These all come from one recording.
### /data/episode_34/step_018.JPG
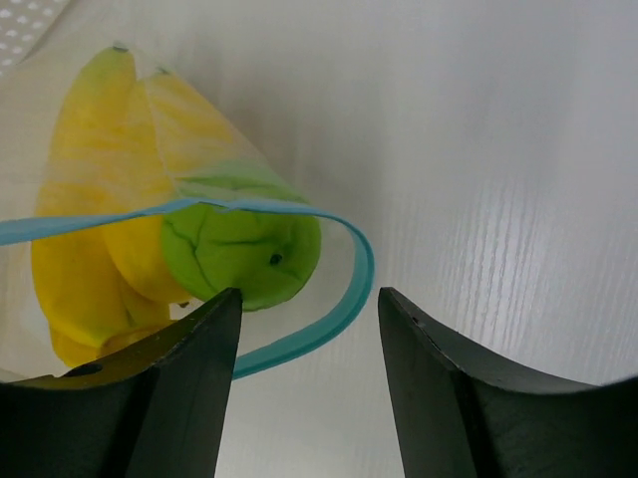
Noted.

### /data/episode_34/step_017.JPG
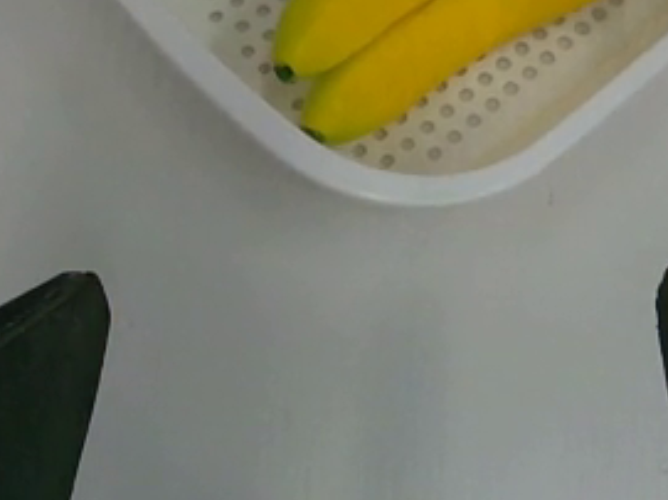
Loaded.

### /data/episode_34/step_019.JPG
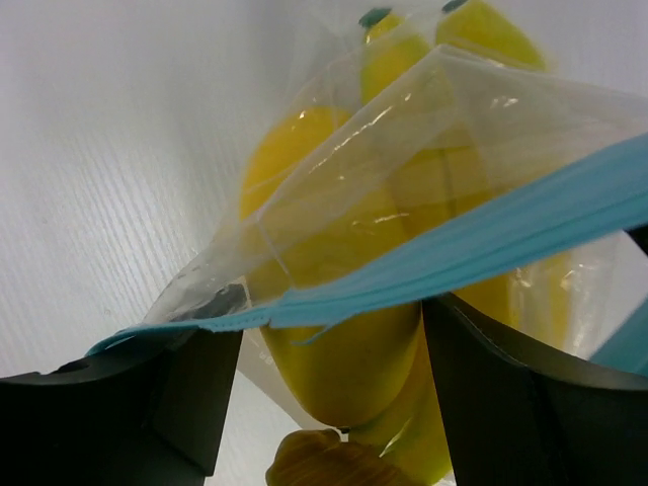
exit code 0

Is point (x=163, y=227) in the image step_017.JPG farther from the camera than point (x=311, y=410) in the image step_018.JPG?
Yes.
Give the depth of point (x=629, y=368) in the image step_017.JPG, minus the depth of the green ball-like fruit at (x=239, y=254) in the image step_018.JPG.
240 millimetres.
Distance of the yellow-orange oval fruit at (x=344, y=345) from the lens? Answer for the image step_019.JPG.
Approximately 130 millimetres.
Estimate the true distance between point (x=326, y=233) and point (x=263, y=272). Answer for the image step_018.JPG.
Approximately 90 millimetres.
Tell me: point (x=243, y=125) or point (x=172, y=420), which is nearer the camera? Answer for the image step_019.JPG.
Point (x=172, y=420).
